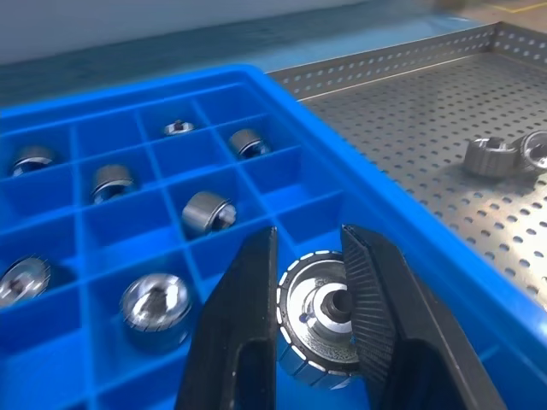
pixel x=212, y=251/the steel tray at pixel x=427, y=120 closer to camera	Pixel x=212, y=251.
pixel x=331, y=147 camera range	8.3 in.
line length pixel x=288, y=354 to the steel tray at pixel x=427, y=120	13.0 in.
